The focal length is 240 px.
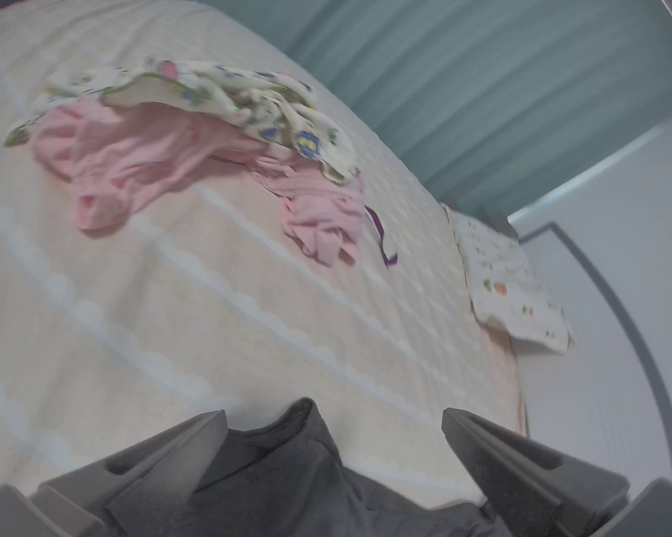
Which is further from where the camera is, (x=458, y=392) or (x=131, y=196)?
(x=458, y=392)

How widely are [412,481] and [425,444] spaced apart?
0.173 feet

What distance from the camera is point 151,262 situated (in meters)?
0.148

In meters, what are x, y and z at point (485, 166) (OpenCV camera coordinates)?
(0.877, -0.625, 1.219)

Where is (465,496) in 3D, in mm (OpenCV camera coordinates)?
(196, 328, 221)

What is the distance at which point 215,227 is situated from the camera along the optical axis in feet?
0.664

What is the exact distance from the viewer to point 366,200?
0.469 meters

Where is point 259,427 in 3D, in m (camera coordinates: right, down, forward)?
(-0.054, 0.110, 0.137)

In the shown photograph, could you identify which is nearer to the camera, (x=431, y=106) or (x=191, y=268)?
(x=191, y=268)

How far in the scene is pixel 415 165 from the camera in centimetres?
134.7

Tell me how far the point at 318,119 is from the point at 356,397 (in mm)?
322

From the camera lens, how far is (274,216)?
26.5cm

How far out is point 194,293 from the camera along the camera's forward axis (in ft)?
0.524

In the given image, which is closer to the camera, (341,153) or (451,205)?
(341,153)

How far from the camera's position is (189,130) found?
17.5 cm

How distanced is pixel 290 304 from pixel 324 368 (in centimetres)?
6.7

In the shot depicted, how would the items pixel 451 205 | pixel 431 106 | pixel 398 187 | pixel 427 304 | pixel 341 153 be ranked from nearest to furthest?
pixel 341 153 < pixel 427 304 < pixel 398 187 < pixel 431 106 < pixel 451 205

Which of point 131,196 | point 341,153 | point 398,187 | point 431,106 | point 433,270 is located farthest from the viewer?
point 431,106

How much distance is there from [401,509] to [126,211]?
14.12 inches

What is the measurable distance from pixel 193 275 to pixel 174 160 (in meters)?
0.108

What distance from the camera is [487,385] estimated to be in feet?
1.445

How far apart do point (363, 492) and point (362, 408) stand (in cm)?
7.8

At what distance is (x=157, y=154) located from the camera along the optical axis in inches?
6.09
